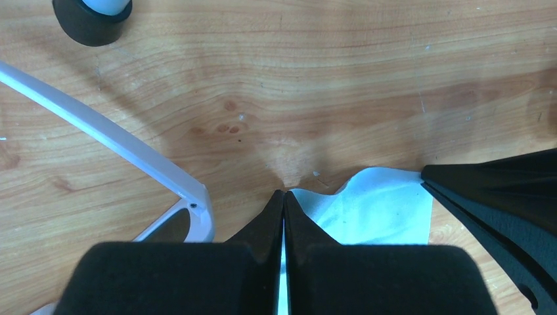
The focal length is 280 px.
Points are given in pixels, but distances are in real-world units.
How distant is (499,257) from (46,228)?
7.90 inches

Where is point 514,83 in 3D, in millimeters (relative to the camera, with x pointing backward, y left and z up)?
(-176, -145, 48)

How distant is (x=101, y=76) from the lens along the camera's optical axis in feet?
0.362

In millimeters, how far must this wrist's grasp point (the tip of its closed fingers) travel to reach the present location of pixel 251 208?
17

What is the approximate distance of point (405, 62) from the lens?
0.486 feet

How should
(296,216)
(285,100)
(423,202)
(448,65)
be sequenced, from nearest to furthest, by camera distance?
(296,216) < (285,100) < (448,65) < (423,202)

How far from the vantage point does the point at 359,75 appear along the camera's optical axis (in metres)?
0.143

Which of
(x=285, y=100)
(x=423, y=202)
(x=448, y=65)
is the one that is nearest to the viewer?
(x=285, y=100)

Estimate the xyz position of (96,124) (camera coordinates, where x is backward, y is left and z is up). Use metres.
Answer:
(-0.090, 0.060, 0.012)

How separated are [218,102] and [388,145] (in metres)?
0.098

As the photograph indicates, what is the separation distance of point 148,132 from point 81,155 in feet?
0.092

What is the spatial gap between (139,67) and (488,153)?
213 mm

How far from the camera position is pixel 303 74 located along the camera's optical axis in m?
0.134

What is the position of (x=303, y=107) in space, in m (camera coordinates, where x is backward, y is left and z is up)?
(-0.140, -0.010, 0.026)

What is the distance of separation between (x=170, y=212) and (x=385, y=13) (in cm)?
14.0

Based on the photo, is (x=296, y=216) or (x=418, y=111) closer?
(x=296, y=216)

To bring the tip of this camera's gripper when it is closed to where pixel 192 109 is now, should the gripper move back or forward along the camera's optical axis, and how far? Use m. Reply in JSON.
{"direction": "back", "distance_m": 0.025}

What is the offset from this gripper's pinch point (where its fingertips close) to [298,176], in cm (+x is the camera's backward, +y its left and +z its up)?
(-0.3, -0.9, 1.0)

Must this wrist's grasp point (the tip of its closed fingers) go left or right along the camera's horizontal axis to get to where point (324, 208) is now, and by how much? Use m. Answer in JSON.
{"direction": "right", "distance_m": 0.024}

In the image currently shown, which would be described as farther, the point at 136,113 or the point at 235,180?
the point at 235,180

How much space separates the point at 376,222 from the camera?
178 millimetres

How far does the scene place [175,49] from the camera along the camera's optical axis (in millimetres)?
115

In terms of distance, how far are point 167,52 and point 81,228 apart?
0.288 feet

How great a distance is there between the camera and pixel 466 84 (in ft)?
0.541

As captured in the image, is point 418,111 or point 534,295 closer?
point 534,295

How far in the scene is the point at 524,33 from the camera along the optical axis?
0.165 metres

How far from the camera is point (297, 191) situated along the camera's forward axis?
15.4 centimetres
